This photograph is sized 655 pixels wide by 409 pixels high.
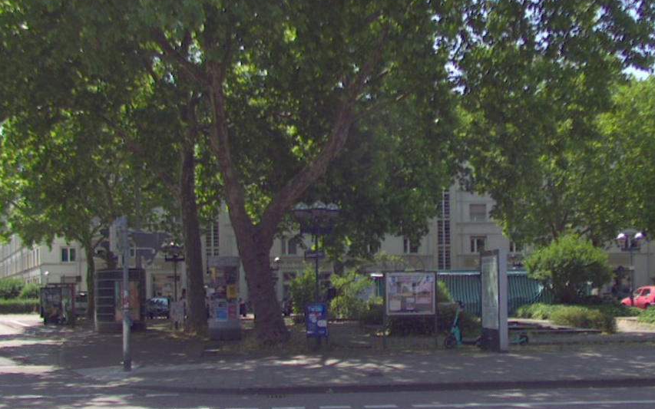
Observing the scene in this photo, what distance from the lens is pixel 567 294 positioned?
122ft

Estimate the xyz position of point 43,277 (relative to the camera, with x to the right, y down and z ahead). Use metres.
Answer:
(-28.78, 7.17, 76.52)

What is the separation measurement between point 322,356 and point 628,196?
1277 inches

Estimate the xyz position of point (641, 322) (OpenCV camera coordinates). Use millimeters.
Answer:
(14325, 5257, 34994)

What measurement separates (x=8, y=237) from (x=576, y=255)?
32.9 meters

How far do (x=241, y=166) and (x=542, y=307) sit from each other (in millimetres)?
20123

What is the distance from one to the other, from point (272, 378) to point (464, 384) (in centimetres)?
389

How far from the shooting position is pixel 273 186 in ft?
110

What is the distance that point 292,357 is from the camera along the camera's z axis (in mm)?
20903

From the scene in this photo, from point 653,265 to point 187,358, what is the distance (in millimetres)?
63689

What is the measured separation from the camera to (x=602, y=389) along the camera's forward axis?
13363mm

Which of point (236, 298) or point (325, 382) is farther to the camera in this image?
point (236, 298)

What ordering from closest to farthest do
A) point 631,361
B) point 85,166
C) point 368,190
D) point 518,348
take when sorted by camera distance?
point 631,361 → point 518,348 → point 368,190 → point 85,166

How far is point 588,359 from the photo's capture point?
1798cm

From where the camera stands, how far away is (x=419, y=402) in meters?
12.4

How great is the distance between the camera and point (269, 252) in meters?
22.3

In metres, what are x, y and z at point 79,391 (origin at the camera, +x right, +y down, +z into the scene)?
(-4.81, 3.52, 14.47)

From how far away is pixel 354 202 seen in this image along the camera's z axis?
96.0ft

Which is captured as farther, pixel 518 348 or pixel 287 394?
pixel 518 348

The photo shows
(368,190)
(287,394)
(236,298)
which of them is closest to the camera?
(287,394)

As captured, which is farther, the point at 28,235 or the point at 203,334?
the point at 28,235

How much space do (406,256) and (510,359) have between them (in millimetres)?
54699

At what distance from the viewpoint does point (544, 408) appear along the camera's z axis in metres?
11.5
